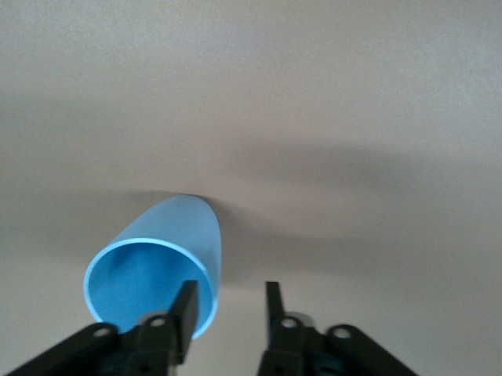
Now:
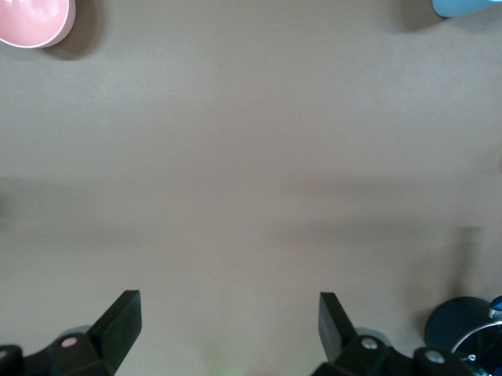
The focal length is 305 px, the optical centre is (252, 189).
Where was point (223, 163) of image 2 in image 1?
[259, 205]
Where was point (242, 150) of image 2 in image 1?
[300, 188]
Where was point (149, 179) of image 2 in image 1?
[108, 213]
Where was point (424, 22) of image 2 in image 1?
out of view
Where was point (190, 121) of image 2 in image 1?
[207, 115]
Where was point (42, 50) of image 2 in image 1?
out of view
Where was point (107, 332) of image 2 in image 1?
on the gripper
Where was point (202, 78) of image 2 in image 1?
[249, 27]
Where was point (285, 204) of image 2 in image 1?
[354, 290]
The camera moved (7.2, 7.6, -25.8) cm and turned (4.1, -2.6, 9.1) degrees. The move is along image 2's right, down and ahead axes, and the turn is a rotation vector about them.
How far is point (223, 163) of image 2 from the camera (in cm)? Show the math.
Match in image 1: (259, 205)
Lens distortion: small
Corrected for the turn = (259, 205) rotated by (-4.1, 2.6, -9.1) degrees = (277, 225)
Disparity in y = 225 - 163 = 62 px
Pixels from centre = 225 - 189 = 36 px
Depth = (focal length * move down - pixels from centre * move ahead) / disparity = (305 * 7.6 - 36 * (-25.8)) / 62 = (2318 - (-928.8)) / 62 = 3246.8 / 62 = 52.4 cm
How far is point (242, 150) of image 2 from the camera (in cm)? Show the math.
Match in image 1: (300, 188)
Lens distortion: small
Corrected for the turn = (300, 188) rotated by (-4.1, 2.6, -9.1) degrees = (315, 201)
Disparity in x = 315 - 242 = 73 px
Pixels from centre = 315 - 252 = 63 px
Depth = (focal length * move right - pixels from centre * move ahead) / disparity = (305 * 7.2 - 63 * (-25.8)) / 73 = (2196 - (-1625.4)) / 73 = 3821.4 / 73 = 52.3 cm
